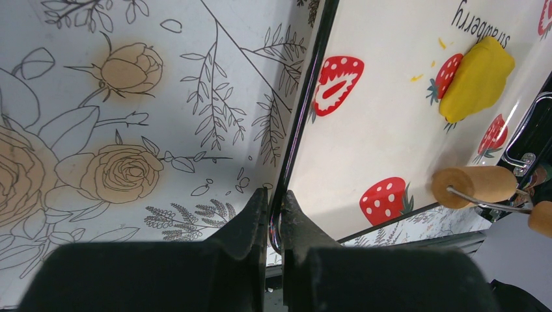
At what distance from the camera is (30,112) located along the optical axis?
0.08m

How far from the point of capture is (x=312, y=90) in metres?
0.14

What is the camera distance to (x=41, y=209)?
96 millimetres

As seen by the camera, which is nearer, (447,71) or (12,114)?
(12,114)

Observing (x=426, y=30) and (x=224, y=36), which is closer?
(x=224, y=36)

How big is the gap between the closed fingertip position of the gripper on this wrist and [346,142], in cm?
6.0

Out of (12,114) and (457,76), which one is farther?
(457,76)

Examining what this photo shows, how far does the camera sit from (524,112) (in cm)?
37.1

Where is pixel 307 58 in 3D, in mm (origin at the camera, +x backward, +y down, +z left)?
(-130, -47, -14)

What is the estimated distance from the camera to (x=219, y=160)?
0.13m

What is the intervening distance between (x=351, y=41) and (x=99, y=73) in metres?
0.11

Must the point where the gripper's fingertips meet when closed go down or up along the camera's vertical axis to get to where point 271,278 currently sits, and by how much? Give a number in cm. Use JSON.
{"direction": "down", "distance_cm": 6.5}

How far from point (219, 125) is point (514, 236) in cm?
82.1

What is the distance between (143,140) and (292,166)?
7.5cm

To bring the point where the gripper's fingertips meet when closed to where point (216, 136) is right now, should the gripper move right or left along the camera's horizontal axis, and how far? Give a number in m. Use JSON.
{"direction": "left", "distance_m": 0.025}

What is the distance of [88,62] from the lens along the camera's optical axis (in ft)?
0.28

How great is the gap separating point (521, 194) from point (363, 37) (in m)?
0.46

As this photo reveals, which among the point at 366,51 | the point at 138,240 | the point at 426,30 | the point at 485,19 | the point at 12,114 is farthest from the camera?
the point at 485,19

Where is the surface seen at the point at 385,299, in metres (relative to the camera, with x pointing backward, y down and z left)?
(-0.030, 0.015, -0.012)

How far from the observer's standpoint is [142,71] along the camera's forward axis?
0.310 ft

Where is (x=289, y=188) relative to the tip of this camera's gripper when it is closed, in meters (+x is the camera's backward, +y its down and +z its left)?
(-0.014, -0.002, -0.009)

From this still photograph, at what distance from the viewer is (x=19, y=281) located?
0.10m

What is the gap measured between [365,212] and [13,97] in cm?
21.7

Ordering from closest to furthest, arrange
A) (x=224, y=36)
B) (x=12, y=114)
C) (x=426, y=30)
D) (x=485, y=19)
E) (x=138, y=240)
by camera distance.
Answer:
(x=12, y=114)
(x=224, y=36)
(x=138, y=240)
(x=426, y=30)
(x=485, y=19)

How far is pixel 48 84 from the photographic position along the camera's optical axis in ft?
0.27

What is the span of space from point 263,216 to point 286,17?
0.268 feet

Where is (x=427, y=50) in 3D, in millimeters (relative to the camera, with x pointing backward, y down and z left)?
(-179, -70, -97)
